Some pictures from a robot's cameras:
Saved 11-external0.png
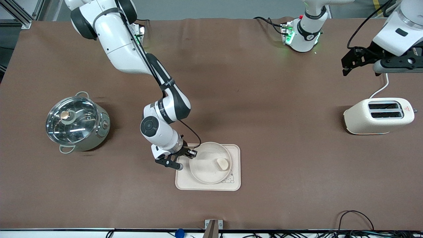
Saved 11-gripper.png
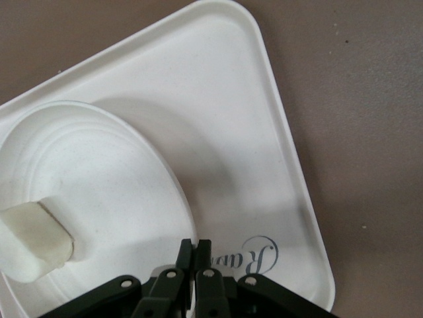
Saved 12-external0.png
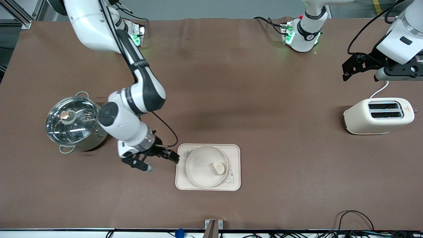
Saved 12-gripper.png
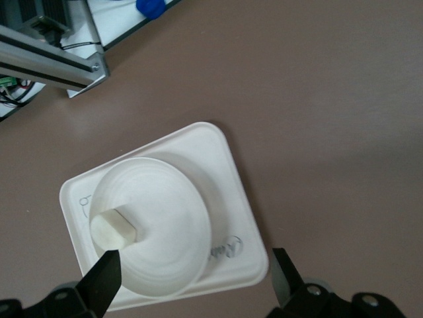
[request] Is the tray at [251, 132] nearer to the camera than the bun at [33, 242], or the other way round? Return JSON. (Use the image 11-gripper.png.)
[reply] {"answer": "tray"}
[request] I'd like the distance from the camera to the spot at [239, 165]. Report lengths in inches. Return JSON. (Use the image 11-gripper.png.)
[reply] {"answer_in": 6.9}
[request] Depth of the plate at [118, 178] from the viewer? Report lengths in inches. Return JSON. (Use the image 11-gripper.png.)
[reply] {"answer_in": 7.1}
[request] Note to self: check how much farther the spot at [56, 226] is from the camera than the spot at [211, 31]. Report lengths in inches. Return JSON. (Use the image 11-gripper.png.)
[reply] {"answer_in": 1.3}
